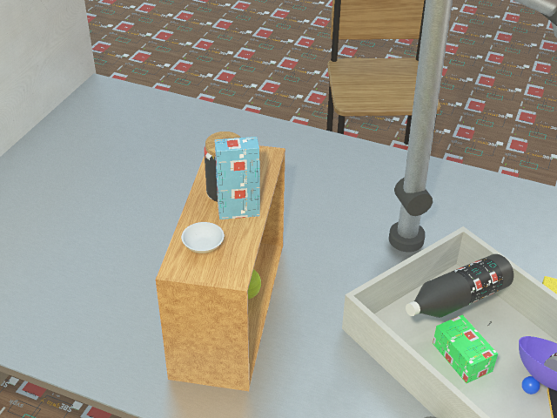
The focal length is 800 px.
**Question:** how far away is the bottle at x=462, y=286 from the camera in this shot
(in cm)
**Answer:** Roughly 186 cm

**Question:** What's the depth to the ball at x=530, y=385, in cm?
**Answer:** Roughly 179 cm

**Question:** Which is nearer in depth, point x=207, y=187 or point x=381, y=205?
**Answer:** Point x=207, y=187

**Question:** how much further back is point x=77, y=222 compared to point x=402, y=383
(in cm)
**Answer:** Roughly 41 cm

**Question:** depth check: the box at x=238, y=177 vs point x=351, y=117, which is farther
**Answer:** Point x=351, y=117

**Question:** The bowl at x=203, y=237 is how far from the camera, in cm?
**Answer:** Roughly 171 cm

